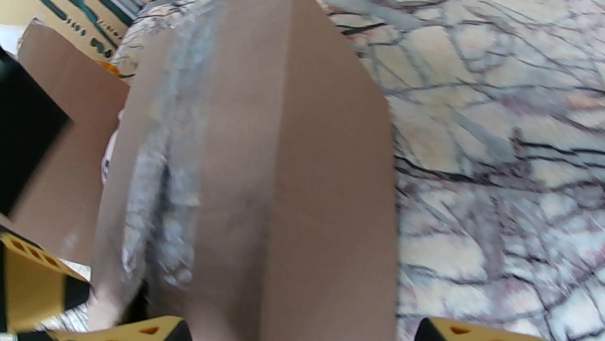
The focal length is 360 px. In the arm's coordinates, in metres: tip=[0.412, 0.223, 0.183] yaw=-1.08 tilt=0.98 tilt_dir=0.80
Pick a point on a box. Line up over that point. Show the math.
Box: pixel (55, 211)
Where the gripper would land: (411, 289)
Gap right in the image ≈ -0.381 m
Gap up in the image ≈ 0.063 m
Image right, in the arm's axes = (cos(yaw), sin(yaw)) = (cos(-1.08), sin(-1.08)) = (0.471, -0.882)
Image up, in the arm's axes = (-sin(yaw), cos(yaw)) = (0.882, 0.471)
Move = gap right × image right + gap up × image up = -0.381 × (0.471, -0.882) + 0.063 × (0.882, 0.471) = (-0.124, 0.366) m
Target = tip + move = (0.412, 0.223) + (-0.124, 0.366) = (0.288, 0.589) m
Length of the move = √((-0.124)² + 0.366²) = 0.386 m
Already lined up (within 0.02 m)? 0.386 ≥ 0.02, so no
